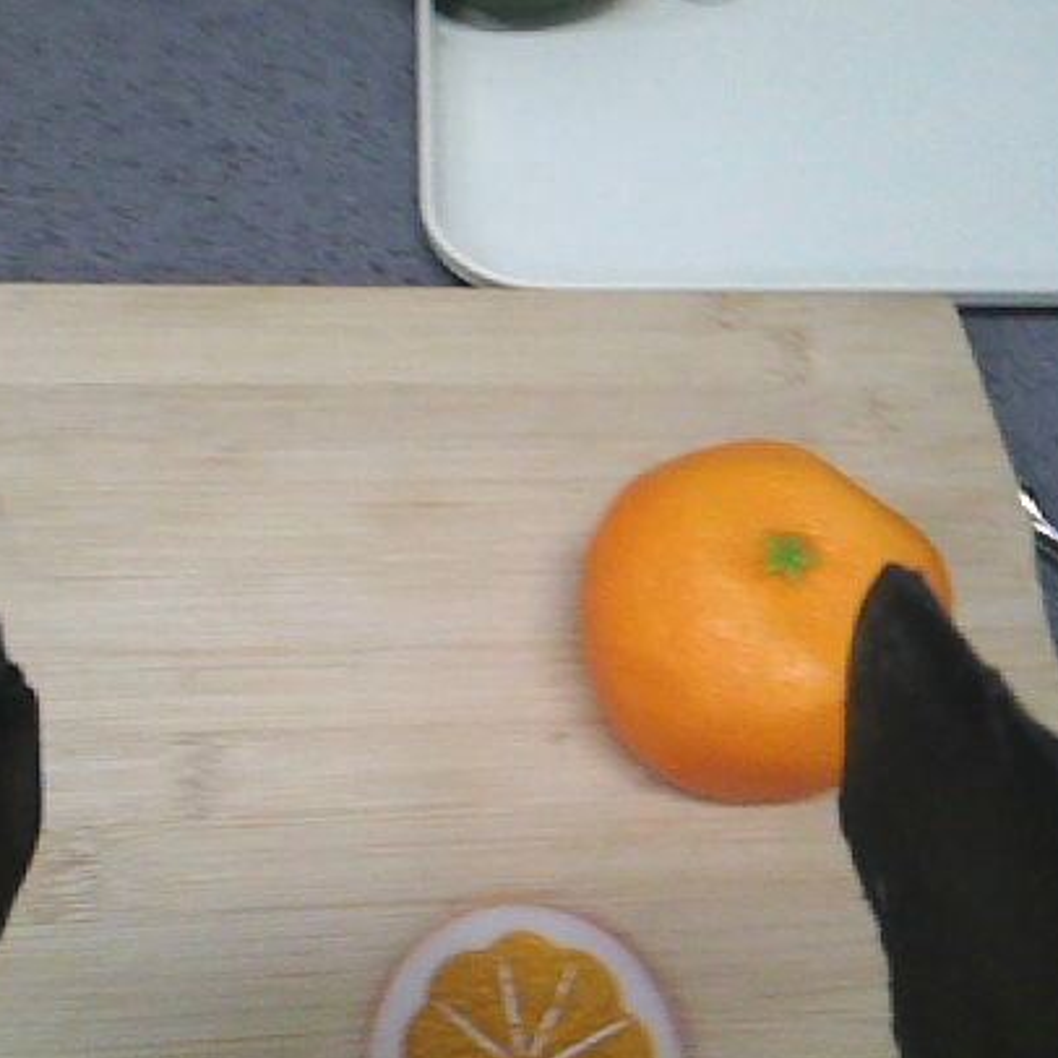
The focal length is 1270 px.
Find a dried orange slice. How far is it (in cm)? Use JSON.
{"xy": [519, 1015], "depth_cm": 24.1}
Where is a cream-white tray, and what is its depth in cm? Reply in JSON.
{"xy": [973, 84], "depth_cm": 44.9}
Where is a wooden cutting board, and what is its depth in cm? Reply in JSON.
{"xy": [272, 527], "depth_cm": 30.4}
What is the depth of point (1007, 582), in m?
0.311
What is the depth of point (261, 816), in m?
0.264
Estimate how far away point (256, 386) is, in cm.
32.8
